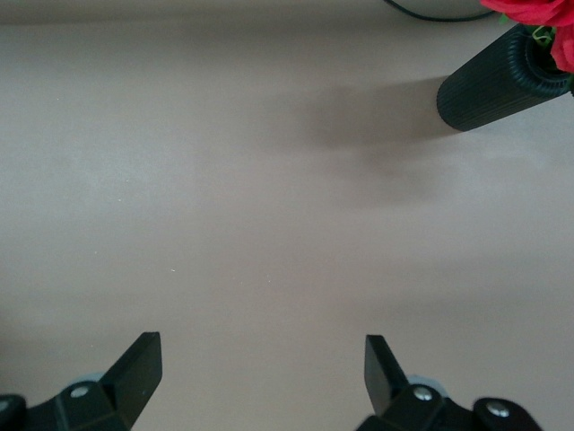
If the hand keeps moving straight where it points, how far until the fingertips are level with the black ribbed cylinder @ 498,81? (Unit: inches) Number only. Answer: 10.5
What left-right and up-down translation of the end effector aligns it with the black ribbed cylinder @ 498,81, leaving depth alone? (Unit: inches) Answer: right by 10.3, up by 7.5
